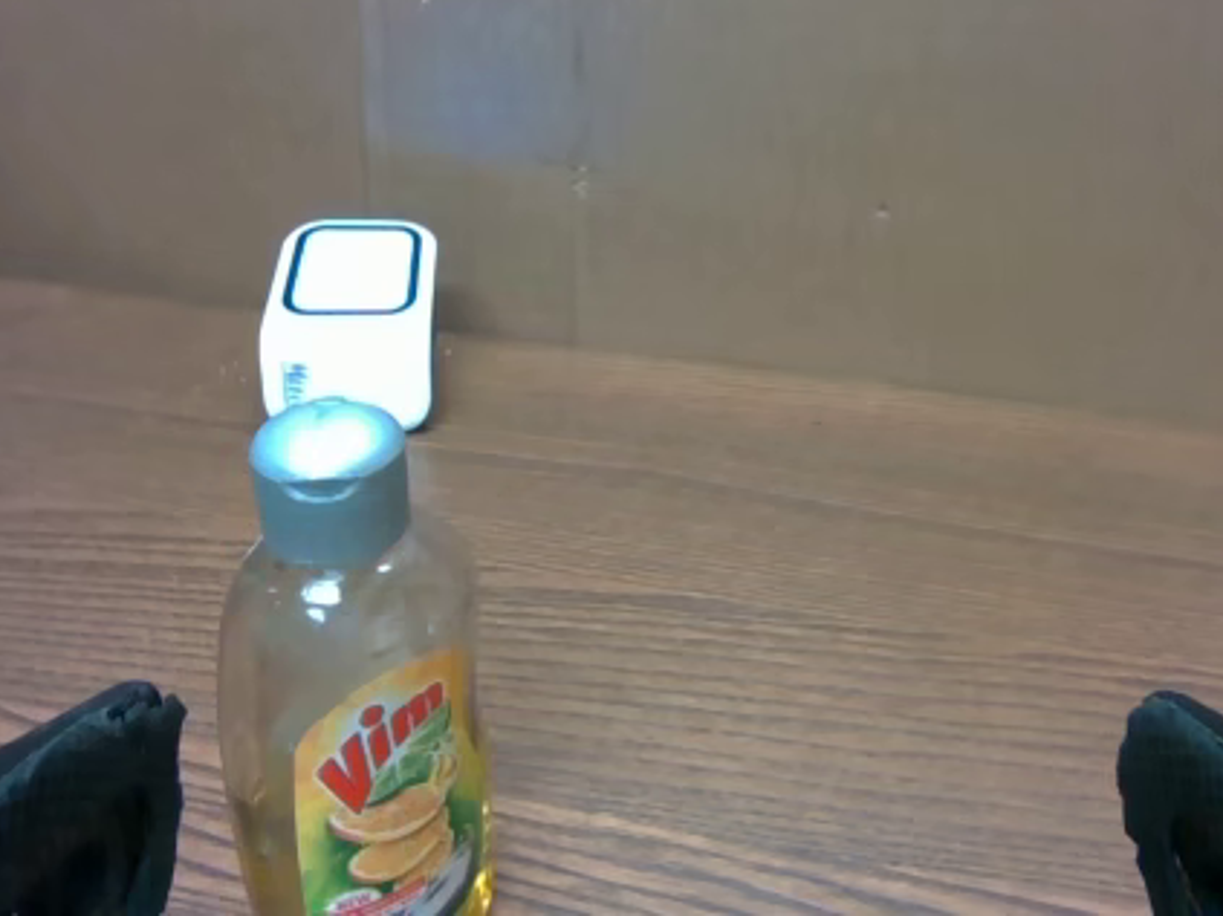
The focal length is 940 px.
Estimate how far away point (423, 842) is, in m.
0.227
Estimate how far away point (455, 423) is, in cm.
54.2
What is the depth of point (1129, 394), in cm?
59.7
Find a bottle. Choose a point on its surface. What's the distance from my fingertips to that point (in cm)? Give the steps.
Where the fingertips would meet: pixel (672, 736), depth ~ 9.5 cm
Bottle: pixel (351, 732), depth ~ 20.4 cm
Ahead = object depth - fingertip depth = 20.4 - 9.5 = 10.9 cm
Right of the fingertips ~ -7.1 cm
Down from the fingertips ~ 4.0 cm
Distance = sqrt(ahead**2 + right**2 + down**2) = sqrt(10.9**2 + (-7.1)**2 + 4.0**2) = 13.6 cm
